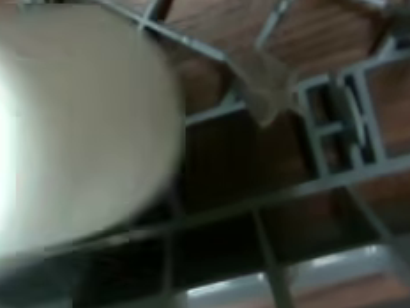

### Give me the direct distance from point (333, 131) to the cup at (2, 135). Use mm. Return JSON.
{"value_mm": 135}

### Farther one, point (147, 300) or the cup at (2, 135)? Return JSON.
{"value": "point (147, 300)"}

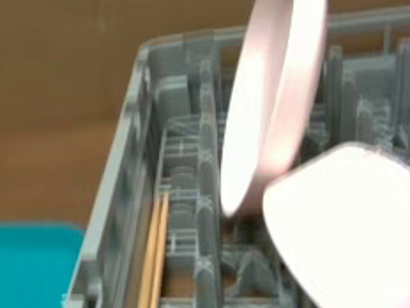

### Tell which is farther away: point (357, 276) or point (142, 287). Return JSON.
{"value": "point (142, 287)"}

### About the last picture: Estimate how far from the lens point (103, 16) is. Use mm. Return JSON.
{"value_mm": 591}

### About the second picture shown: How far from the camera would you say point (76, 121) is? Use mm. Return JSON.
{"value_mm": 652}

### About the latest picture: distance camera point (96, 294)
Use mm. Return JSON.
{"value_mm": 285}

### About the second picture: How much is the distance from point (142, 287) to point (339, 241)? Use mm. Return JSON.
{"value_mm": 142}

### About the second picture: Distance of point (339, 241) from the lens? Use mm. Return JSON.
{"value_mm": 278}

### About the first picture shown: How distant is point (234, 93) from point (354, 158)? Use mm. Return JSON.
{"value_mm": 47}

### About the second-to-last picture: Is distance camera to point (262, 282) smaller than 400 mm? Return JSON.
{"value": true}

